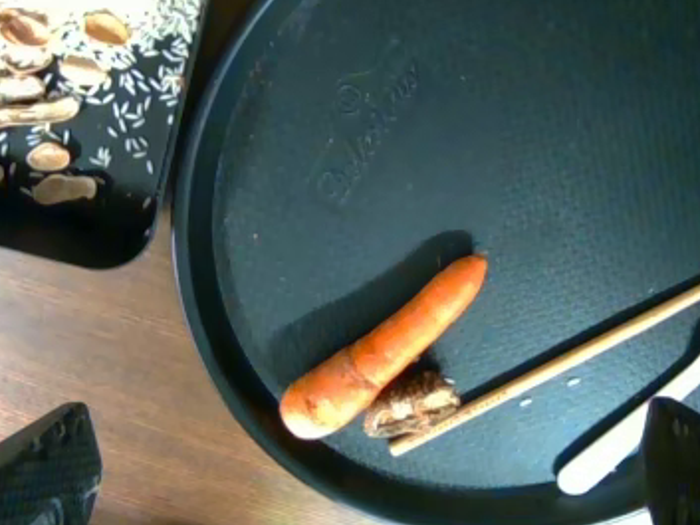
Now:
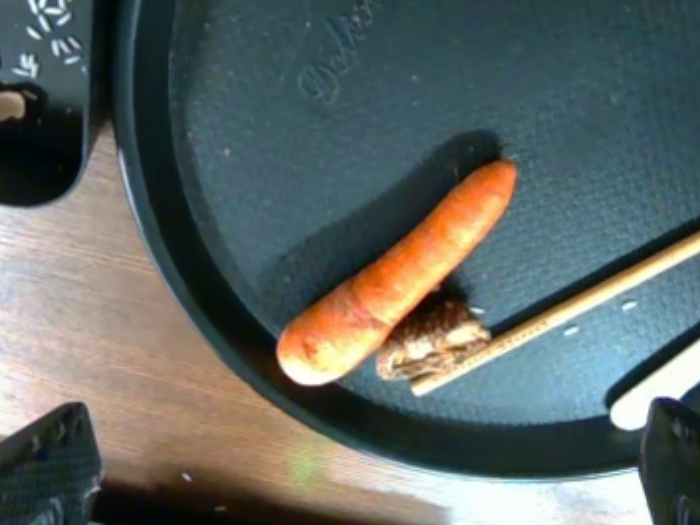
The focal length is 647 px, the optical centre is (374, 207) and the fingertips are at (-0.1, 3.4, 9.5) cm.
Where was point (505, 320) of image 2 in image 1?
[473, 389]
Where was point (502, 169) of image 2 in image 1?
[476, 261]
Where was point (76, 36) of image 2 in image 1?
[146, 136]
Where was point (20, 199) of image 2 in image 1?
[89, 264]
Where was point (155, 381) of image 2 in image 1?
[163, 435]
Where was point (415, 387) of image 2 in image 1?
[393, 447]
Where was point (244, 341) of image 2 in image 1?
[250, 399]
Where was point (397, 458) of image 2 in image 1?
[374, 514]
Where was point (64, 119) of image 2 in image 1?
[123, 202]
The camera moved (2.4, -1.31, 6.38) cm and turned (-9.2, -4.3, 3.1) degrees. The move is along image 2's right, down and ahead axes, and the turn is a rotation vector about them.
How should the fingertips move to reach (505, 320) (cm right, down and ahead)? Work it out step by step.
Same point in image 1: (473, 389)
Lens distortion: small
Corrected for the turn = (473, 389) rotated by (9.2, 4.3, -3.1) degrees = (526, 276)
Disparity in y = 276 − 320 = -44 px
Pixels from centre = 276 − 207 = 69 px
Depth = (focal length × move down − pixels from centre × move ahead) ÷ disparity = (647 × (-1.31) − 69 × 6.38) ÷ (-44) = (-847.57 − 440.22) ÷ (-44) = -1287.79 ÷ (-44) = 29.3 cm
Right of the camera = (x − centre x) × depth ÷ focal length = (505 − 374) × 29.3 ÷ 647 = 5.9 cm
Down from the camera = (y − centre y) × depth ÷ focal length = (320 − 207) × 29.3 ÷ 647 = 5.1 cm
Offset = (right, down, depth) − fingertips = (5.9, 5.1, 29.3) − (-0.1, 3.4, 9.5) = (6.0, 1.7, 19.8) cm
Is that point where the fingertips would close? no
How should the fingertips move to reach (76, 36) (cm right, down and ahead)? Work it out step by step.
Same point in image 1: (146, 136)
Lens distortion: small
Corrected for the turn = (146, 136) rotated by (9.2, 4.3, -3.1) degrees = (187, 42)
Disparity in x = 187 − 76 = 111 px
Pixels from centre = 187 − 374 = -187 px
Depth = (focal length × move right − pixels from centre × move ahead) ÷ disparity = (647 × 2.4 − (-187) × 6.38) ÷ 111 = (1552.8 − (-1193.06)) ÷ 111 = 2745.86 ÷ 111 = 24.7 cm
Right of the camera = (x − centre x) × depth ÷ focal length = (76 − 374) × 24.7 ÷ 647 = -11.4 cm
Down from the camera = (y − centre y) × depth ÷ focal length = (36 − 207) × 24.7 ÷ 647 = -6.5 cm
Offset = (right, down, depth) − fingertips = (-11.4, -6.5, 24.7) − (-0.1, 3.4, 9.5) = (-11.3, -9.9, 15.2) cm
Is that point where the fingertips would close? no
